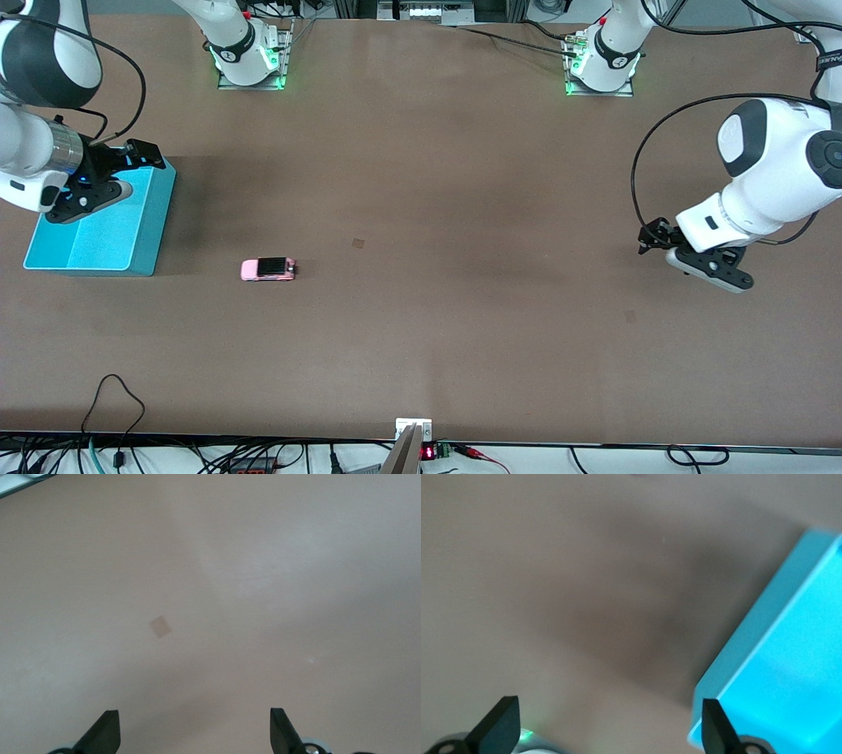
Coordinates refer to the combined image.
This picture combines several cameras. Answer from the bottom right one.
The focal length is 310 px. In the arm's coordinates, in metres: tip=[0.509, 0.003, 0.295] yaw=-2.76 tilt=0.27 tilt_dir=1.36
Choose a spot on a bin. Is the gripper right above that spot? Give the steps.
Bin: at (753, 672)
Where the gripper would land: (656, 564)
Offset right in the image: about 0.153 m
Offset up in the image: about -0.167 m
Image right, in the arm's axes = (cos(yaw), sin(yaw)) = (cos(-2.76), sin(-2.76)) = (-0.928, -0.372)
Image up, in the arm's axes = (-sin(yaw), cos(yaw)) = (0.372, -0.928)
Move = offset right * image right + offset up * image up = 0.153 * (-0.928, -0.372) + (-0.167) * (0.372, -0.928) = (-0.204, 0.098) m
New position = tip + move = (0.509, 0.003) + (-0.204, 0.098) = (0.305, 0.101) m
Distance to move = sqrt((-0.204)^2 + 0.098^2) = 0.226 m
Lined up (within 0.02 m)? 0.226 >= 0.02, so no
